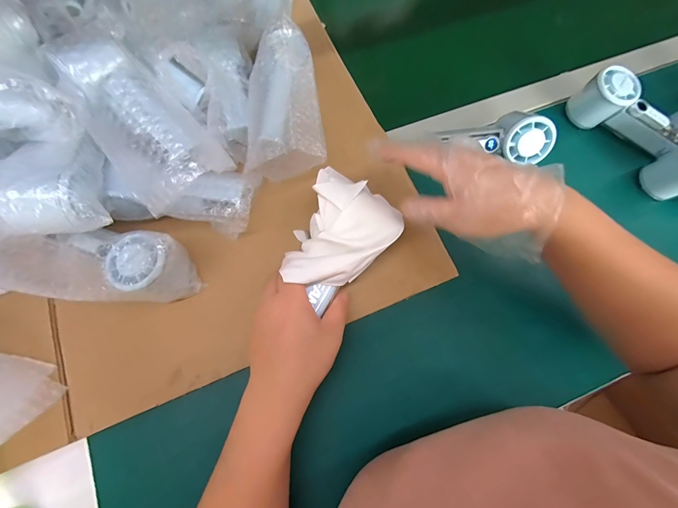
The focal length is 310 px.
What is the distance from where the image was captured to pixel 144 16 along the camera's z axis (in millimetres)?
338

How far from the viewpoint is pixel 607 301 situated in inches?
11.31

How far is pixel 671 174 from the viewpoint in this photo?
15.01 inches

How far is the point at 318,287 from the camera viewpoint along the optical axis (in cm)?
31.9

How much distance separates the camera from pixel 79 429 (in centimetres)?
30.9

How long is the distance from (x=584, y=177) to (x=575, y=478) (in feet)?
1.62

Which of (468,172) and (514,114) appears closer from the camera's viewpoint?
(468,172)

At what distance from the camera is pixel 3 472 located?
0.986 ft

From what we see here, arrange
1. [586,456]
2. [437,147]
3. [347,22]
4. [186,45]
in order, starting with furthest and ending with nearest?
[347,22] → [186,45] → [437,147] → [586,456]

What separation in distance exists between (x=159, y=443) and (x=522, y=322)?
0.44m

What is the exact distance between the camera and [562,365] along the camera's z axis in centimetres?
33.2

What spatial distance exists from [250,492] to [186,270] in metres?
0.21

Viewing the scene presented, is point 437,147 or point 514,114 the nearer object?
point 437,147

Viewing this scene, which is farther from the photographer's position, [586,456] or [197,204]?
[197,204]

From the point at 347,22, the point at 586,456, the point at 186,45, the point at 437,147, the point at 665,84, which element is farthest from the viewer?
the point at 347,22

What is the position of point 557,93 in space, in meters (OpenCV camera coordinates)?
(0.326, -0.240, 0.465)

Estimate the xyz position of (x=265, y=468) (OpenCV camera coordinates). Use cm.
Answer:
(-5.7, 16.7, 24.3)

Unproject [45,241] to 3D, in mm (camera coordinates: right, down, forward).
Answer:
(-295, -13, 316)

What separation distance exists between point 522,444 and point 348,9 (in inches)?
51.62

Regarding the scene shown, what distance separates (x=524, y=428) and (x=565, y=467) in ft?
0.12

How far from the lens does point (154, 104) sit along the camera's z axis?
1.054 ft

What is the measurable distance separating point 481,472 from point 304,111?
1.188ft

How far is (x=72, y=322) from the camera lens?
1.127 feet
